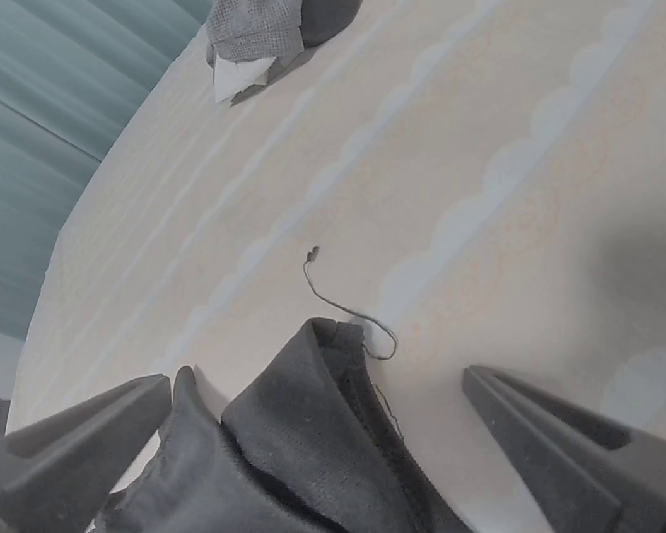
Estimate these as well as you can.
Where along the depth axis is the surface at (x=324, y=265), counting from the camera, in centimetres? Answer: approximately 15 cm
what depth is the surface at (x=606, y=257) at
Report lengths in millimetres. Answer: approximately 80 mm
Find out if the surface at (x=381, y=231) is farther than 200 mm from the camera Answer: no
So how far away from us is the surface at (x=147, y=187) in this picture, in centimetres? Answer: approximately 39 cm
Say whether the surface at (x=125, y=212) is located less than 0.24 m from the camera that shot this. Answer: no
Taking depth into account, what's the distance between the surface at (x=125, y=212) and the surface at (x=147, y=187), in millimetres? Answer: approximately 70 mm
